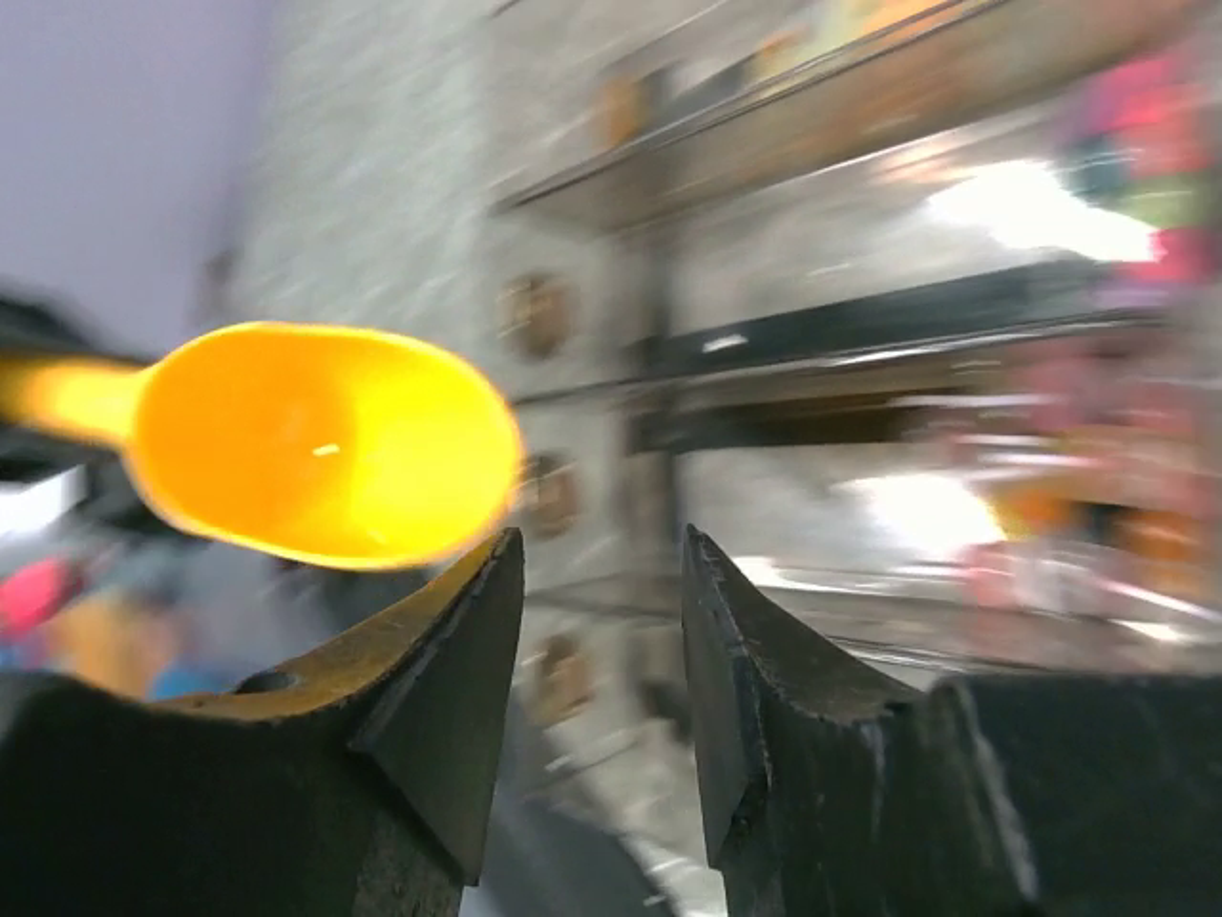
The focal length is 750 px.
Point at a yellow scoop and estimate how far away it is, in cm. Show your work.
Location: (316, 444)
Edges: (247, 544), (269, 324)
Size in the image = sqrt((269 - 247)^2 + (544 - 324)^2) = 221 px
Real size: about 5.8 cm
Distance = focal length * real size / size in the image = 750 * 5.8 / 221 = 19.7 cm
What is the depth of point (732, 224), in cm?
29.8
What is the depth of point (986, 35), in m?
0.23
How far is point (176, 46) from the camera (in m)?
0.60
